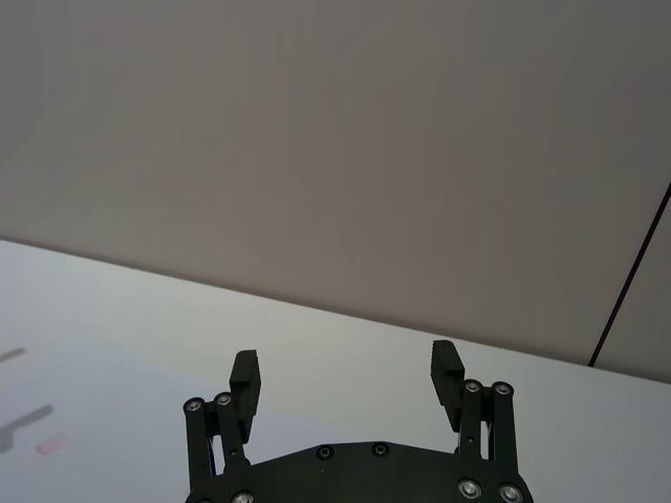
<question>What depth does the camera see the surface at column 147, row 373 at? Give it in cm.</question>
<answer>Around 34.8 centimetres.</answer>
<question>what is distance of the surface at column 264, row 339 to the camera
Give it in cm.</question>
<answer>Somewhere near 39.8 centimetres.</answer>
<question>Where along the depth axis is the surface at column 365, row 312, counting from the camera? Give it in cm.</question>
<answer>Maybe 47.8 centimetres.</answer>
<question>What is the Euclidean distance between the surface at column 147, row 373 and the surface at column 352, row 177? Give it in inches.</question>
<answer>Roughly 10.2 inches in a straight line.</answer>
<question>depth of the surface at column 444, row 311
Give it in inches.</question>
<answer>17.6 inches or so.</answer>
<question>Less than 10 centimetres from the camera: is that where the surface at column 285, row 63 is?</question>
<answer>No.</answer>
